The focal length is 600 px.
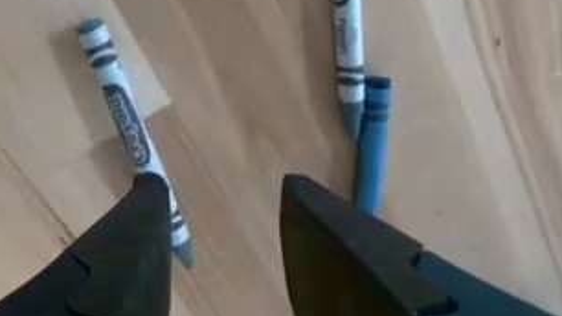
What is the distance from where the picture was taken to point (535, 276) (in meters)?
0.269

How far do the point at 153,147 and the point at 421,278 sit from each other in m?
0.131

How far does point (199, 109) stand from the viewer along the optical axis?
19.1 centimetres

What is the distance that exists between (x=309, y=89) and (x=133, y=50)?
6.0 cm

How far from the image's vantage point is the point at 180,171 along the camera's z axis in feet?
0.649

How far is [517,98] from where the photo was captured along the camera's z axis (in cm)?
23.0

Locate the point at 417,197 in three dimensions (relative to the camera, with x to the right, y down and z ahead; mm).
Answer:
(49, 14, 234)

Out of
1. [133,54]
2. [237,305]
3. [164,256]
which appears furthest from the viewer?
[237,305]

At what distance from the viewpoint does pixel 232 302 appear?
0.225m

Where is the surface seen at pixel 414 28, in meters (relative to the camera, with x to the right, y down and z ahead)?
(0.044, -0.043, 0.205)

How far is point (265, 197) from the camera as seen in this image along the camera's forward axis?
0.212m

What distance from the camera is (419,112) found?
0.719ft

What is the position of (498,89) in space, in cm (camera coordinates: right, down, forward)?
(7.6, -2.5, 22.6)

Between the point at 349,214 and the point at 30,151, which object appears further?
the point at 30,151

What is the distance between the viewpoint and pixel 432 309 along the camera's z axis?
0.066 meters

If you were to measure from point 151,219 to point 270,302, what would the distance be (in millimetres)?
155

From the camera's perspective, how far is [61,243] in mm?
194

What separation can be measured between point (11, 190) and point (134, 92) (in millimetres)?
51

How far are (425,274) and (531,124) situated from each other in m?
0.181

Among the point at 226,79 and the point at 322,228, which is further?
the point at 226,79

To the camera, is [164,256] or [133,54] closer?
[164,256]

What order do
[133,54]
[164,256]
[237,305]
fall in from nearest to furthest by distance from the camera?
1. [164,256]
2. [133,54]
3. [237,305]
